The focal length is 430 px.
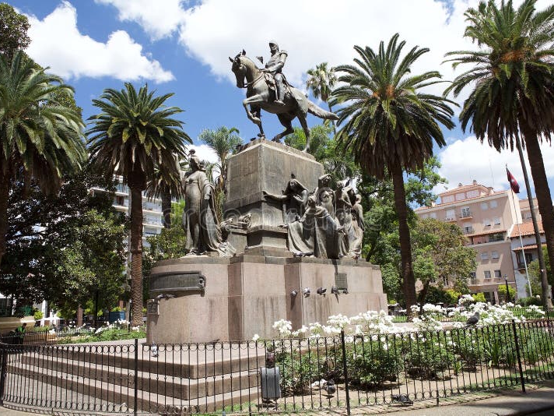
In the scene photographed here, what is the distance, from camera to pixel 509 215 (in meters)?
70.1

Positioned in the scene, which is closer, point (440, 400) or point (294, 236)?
point (440, 400)

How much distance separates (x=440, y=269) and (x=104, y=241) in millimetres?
31402

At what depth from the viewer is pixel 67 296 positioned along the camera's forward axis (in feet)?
81.2

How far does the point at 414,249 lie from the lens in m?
33.5

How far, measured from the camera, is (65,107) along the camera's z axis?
21499 mm

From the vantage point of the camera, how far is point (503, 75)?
18.9m

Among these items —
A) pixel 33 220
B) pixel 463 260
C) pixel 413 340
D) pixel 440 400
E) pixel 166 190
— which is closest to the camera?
pixel 440 400

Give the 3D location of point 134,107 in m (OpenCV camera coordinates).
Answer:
(-8.51, -6.04, 25.56)

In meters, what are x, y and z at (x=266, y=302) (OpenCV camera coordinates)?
(-0.26, 2.36, 10.64)

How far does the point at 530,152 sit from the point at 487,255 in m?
50.7

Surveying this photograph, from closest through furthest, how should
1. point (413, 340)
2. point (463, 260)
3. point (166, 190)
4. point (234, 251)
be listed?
1. point (413, 340)
2. point (234, 251)
3. point (166, 190)
4. point (463, 260)

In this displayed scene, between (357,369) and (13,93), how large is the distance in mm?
19736

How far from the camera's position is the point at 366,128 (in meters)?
22.9

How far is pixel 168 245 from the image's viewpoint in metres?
34.4

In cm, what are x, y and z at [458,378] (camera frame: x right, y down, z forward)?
(371, 347, 870)

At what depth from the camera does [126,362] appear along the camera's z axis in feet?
29.5

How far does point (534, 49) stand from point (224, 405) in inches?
781

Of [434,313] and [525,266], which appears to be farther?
[525,266]

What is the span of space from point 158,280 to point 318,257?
14.3 ft

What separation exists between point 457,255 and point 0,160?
38.4 meters

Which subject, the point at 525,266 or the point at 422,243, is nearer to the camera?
the point at 422,243

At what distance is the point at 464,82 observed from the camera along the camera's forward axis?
20.8 meters
